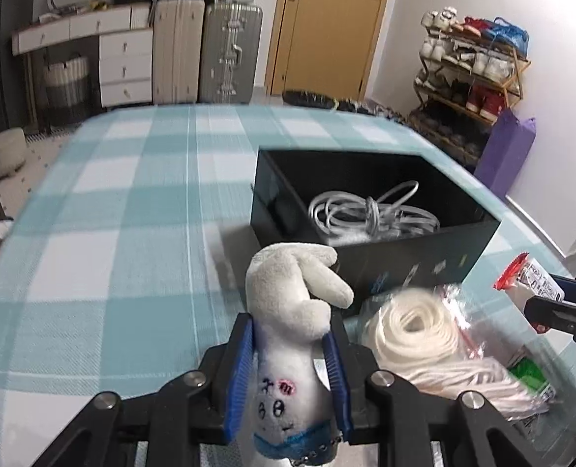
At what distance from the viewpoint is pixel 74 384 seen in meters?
0.127

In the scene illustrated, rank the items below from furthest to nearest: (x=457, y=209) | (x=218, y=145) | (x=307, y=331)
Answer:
(x=218, y=145) > (x=457, y=209) > (x=307, y=331)

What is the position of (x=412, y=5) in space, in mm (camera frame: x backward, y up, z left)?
(-1764, 1854, -991)

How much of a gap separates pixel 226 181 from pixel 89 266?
0.173 meters

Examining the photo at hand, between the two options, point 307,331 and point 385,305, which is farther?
point 385,305

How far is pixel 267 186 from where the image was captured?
0.215m

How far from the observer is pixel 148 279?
0.201m

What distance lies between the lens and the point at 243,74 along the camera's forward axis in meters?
1.699

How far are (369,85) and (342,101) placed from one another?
626mm

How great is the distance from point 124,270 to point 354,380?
0.189 metres

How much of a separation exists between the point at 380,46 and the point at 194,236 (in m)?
2.744

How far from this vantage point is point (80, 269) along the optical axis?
0.193 m

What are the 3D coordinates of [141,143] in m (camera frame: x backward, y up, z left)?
(-0.376, 0.128, 0.204)

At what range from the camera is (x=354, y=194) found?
0.932ft

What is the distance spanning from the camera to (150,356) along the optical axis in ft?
0.512

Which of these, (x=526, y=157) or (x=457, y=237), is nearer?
(x=457, y=237)

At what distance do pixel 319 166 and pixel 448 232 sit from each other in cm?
12.0

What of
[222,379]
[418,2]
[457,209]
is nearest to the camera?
[222,379]

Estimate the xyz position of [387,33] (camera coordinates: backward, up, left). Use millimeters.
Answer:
(-2136, 1779, -867)

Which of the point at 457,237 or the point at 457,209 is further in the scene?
the point at 457,209

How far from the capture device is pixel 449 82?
4.966 ft

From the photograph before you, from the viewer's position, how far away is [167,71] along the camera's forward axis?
1545 millimetres

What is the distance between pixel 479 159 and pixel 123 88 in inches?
81.62
